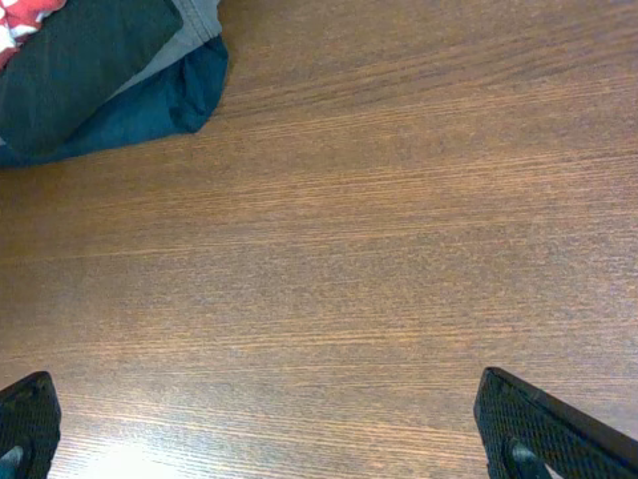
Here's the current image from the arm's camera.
the garment at (x=100, y=40) relative to the jaws, all three axes please
(Unit: centimetres) Number only. Positive means right and down and forward.
(-11.2, -6.6, 23.8)
To center the gripper's aim on the cloth at (x=165, y=107), which vertical direction in the camera picture?
up
Is the cloth at (x=165, y=107) found on the right side of the jaws from the camera's view? Write 1 for yes and 0 for no.
0
How much does the wrist need to advance for the fingertips to be even with the cloth at (x=165, y=107) in centimetres? Number only.
27.5
